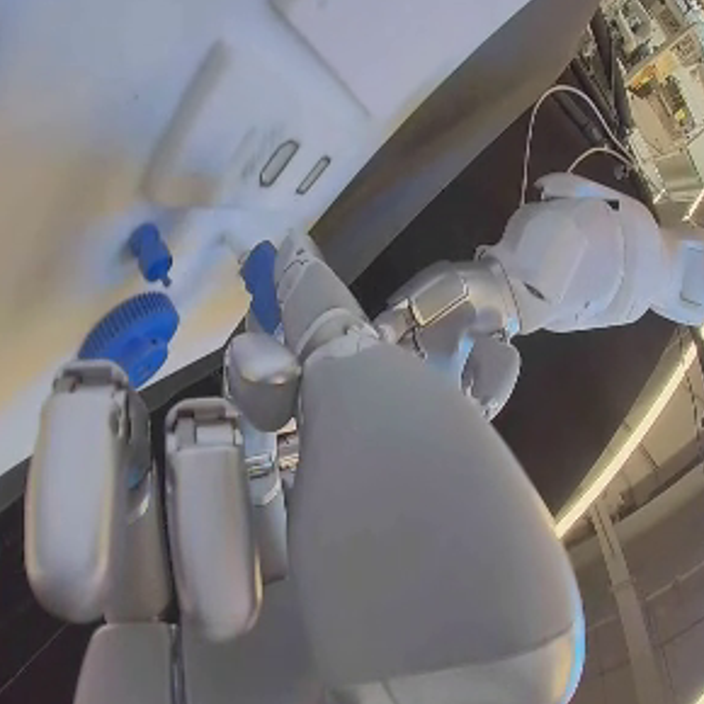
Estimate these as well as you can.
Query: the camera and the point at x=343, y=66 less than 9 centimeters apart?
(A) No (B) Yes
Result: A
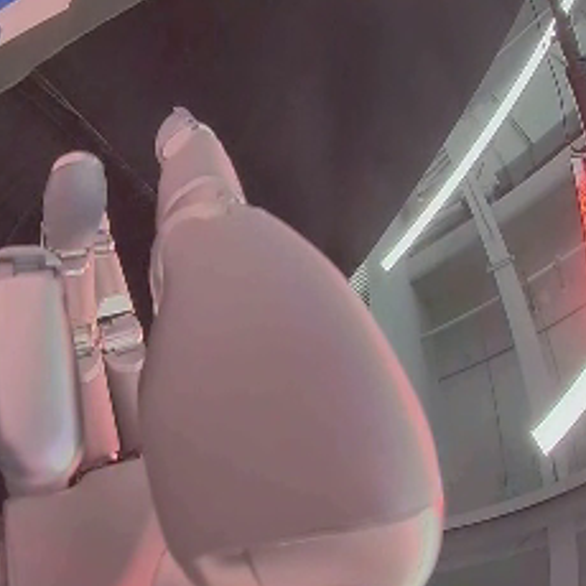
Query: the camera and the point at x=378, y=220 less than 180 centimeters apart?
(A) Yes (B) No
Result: A
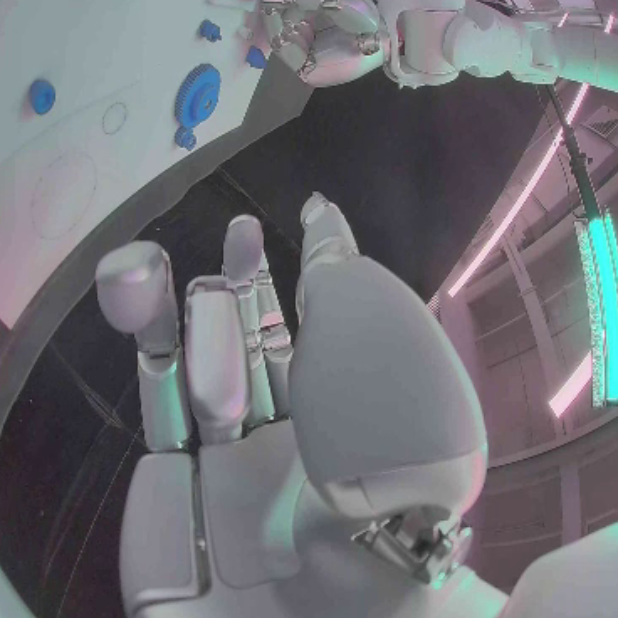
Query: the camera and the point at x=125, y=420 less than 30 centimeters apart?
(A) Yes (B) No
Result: B
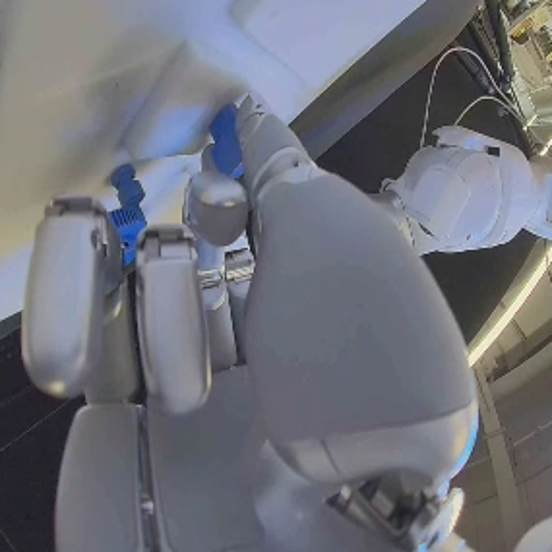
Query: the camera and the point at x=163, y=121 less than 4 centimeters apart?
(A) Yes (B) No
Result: B
